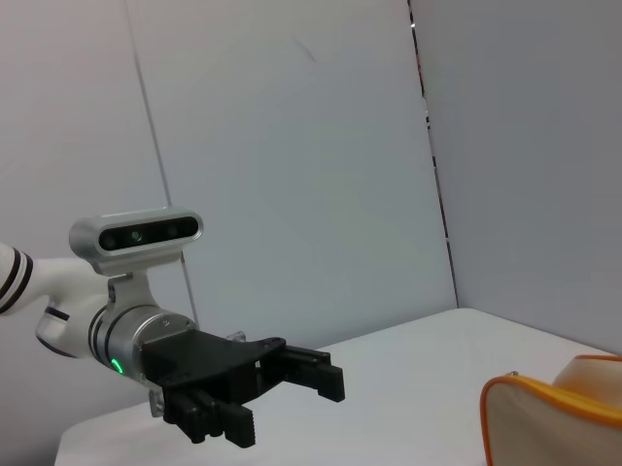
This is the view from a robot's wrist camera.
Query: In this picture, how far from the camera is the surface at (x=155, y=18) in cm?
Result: 80.6
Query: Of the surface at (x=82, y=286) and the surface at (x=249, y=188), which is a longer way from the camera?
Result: surface at (x=249, y=188)
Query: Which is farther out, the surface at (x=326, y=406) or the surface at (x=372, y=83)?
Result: surface at (x=372, y=83)
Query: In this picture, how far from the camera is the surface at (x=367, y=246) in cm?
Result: 92.9
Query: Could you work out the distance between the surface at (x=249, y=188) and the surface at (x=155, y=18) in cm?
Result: 26.2
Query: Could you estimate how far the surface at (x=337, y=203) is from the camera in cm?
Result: 90.7
